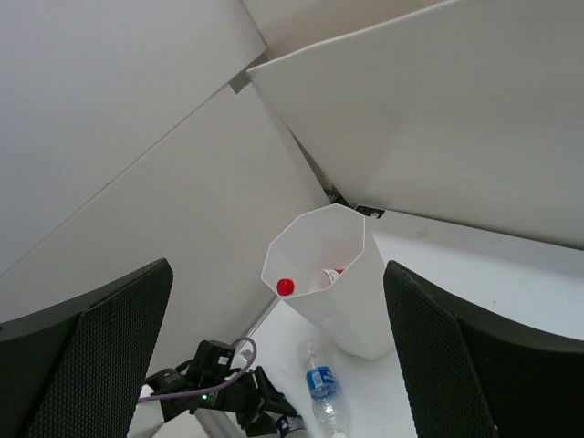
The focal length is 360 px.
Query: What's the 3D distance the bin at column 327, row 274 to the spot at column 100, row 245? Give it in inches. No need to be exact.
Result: 20
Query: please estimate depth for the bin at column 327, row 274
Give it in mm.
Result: 785
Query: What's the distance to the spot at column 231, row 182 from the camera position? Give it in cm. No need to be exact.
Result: 94
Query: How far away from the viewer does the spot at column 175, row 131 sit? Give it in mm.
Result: 823
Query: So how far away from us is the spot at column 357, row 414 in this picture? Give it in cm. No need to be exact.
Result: 70
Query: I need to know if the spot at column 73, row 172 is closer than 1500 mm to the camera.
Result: Yes.
